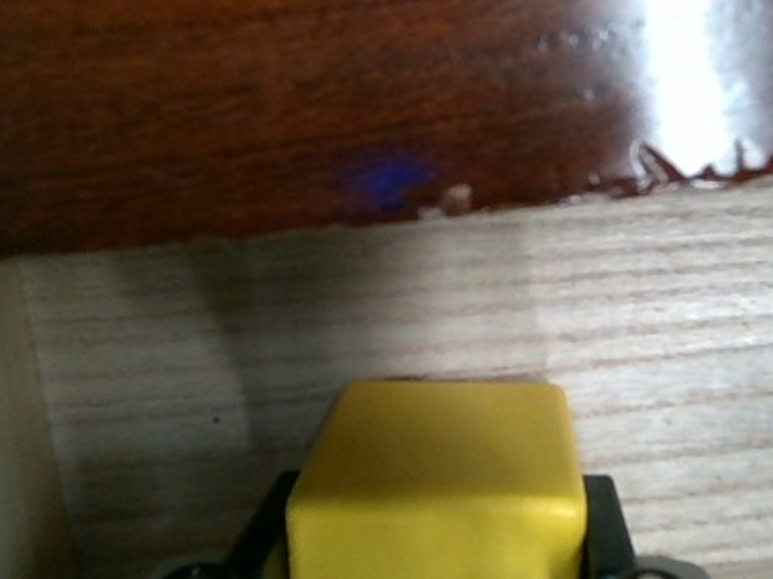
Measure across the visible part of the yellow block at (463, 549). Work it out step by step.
Real span: about 4.8 cm
Endpoints: (290, 549), (580, 549)
Span in the image = 580 - 290 = 290 px
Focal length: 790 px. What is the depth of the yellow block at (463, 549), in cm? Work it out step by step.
Depth = focal length * real span / span in the image = 790 * 4.8 / 290 = 13.1 cm
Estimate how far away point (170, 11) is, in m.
0.08
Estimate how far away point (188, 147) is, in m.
0.08
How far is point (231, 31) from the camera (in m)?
0.08
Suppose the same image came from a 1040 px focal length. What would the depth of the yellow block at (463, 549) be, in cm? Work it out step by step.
Depth = focal length * real span / span in the image = 1040 * 4.8 / 290 = 17.2 cm
